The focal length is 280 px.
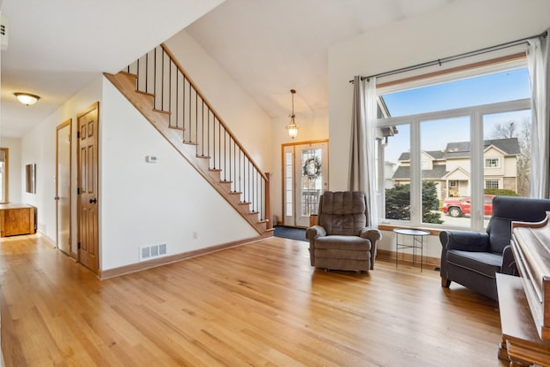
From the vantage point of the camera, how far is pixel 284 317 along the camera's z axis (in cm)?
234

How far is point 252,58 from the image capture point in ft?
19.0

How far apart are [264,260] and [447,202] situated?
8.83 ft

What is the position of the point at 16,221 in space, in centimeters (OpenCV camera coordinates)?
(-558, 82, 592)

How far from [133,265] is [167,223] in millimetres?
697

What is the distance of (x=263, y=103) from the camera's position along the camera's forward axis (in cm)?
717

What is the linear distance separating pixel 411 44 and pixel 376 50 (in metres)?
0.50

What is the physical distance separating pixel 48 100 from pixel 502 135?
652cm

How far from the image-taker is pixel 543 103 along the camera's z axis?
9.92 feet

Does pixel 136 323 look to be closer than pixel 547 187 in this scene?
Yes

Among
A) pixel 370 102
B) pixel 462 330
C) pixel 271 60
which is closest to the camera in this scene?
pixel 462 330

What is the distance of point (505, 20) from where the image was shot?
129 inches

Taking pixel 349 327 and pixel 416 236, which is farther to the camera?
pixel 416 236

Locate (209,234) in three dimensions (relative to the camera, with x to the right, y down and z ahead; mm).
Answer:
(-1087, 847, 4530)

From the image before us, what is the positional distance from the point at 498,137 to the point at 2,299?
19.2ft

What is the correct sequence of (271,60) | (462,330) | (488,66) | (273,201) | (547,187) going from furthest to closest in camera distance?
(273,201)
(271,60)
(488,66)
(547,187)
(462,330)

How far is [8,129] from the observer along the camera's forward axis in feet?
21.4

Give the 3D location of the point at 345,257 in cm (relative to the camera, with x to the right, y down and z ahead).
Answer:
(87, 93, 343)

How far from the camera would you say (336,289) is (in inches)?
117

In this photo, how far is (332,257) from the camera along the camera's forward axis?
3.47 m

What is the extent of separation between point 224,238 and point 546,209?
416cm

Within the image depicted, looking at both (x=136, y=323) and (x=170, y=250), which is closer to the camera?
(x=136, y=323)

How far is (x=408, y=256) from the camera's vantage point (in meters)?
4.02
